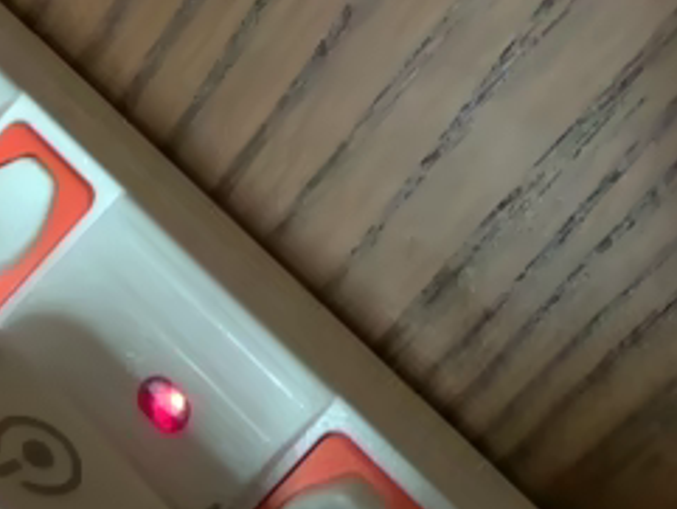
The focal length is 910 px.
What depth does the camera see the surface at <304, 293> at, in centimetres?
about 11.9 centimetres

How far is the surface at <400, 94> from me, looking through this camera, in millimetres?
about 115 millimetres

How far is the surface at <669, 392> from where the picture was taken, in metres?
about 0.108 metres

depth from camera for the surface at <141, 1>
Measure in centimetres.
about 12.6 centimetres

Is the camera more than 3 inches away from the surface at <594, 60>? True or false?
true

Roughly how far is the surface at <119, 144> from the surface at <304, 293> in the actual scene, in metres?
about 0.031 metres

